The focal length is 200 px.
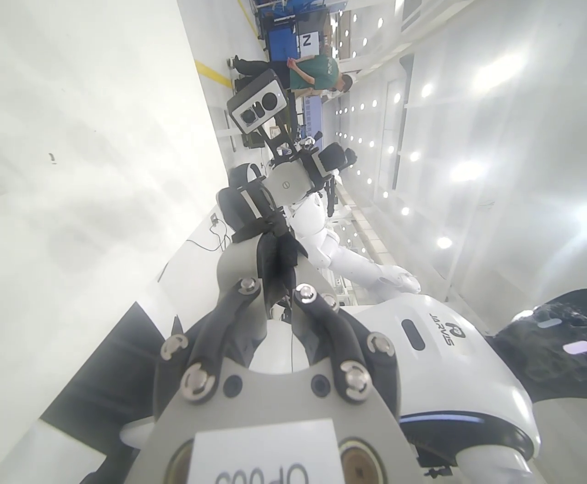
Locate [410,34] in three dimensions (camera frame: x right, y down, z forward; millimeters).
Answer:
(2895, -4661, 4624)

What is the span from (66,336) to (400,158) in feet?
22.635

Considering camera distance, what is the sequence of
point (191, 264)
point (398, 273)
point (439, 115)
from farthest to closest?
1. point (439, 115)
2. point (191, 264)
3. point (398, 273)

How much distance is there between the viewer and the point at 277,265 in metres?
0.125

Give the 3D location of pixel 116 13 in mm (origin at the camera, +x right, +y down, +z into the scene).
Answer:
(-274, -375, 337)

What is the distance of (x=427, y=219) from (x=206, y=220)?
518.4cm

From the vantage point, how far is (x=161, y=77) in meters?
0.437

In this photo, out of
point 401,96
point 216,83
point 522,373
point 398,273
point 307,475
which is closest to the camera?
point 307,475

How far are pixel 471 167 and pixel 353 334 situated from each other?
537.0 centimetres

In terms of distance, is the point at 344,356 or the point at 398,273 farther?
the point at 398,273

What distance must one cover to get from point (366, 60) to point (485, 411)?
7667mm

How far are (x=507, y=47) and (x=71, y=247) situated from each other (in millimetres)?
5735

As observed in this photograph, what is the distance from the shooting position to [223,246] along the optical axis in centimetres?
217.0

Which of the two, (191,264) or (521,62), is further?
(521,62)

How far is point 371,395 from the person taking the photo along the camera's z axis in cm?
5.8

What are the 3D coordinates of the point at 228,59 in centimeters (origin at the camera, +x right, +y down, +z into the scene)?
(-73.4, -247.3, 279.1)

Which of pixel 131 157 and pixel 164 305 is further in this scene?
pixel 164 305

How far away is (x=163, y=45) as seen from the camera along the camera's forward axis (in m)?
0.450

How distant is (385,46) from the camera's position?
521.4 centimetres

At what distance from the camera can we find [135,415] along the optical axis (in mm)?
614

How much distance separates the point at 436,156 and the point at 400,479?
5968mm

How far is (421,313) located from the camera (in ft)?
1.488

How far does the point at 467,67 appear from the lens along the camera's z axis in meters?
3.820
